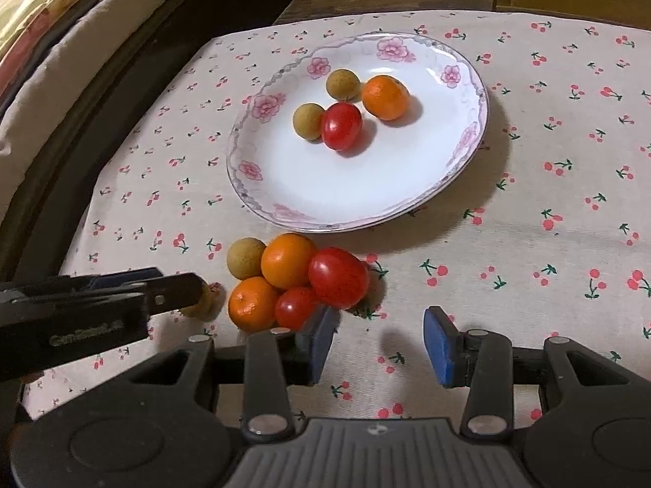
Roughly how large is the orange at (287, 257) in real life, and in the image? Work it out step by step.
Physical span ≈ 3.4 cm
Endpoints: (279, 288), (294, 233)
Span in pixels = √((294 - 279)² + (288 - 233)²) = 57 px
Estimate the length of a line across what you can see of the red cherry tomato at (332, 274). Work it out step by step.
Physical span ≈ 3.6 cm
Endpoints: (309, 263), (366, 292)
Span in pixels = √((366 - 309)² + (292 - 263)²) = 64 px
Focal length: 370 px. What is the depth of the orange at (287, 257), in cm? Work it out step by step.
Depth = focal length × physical span / span in pixels = 370 × 3.4 / 57 = 22.1 cm
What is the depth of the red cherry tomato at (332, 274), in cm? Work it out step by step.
Depth = focal length × physical span / span in pixels = 370 × 3.6 / 64 = 20.8 cm
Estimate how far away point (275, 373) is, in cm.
7.5
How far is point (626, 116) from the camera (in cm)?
23.0
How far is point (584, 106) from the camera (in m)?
0.24
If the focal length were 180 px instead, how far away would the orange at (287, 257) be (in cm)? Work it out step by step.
Depth = focal length × physical span / span in pixels = 180 × 3.4 / 57 = 10.7 cm
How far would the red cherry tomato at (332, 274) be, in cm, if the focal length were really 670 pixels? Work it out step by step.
Depth = focal length × physical span / span in pixels = 670 × 3.6 / 64 = 37.7 cm
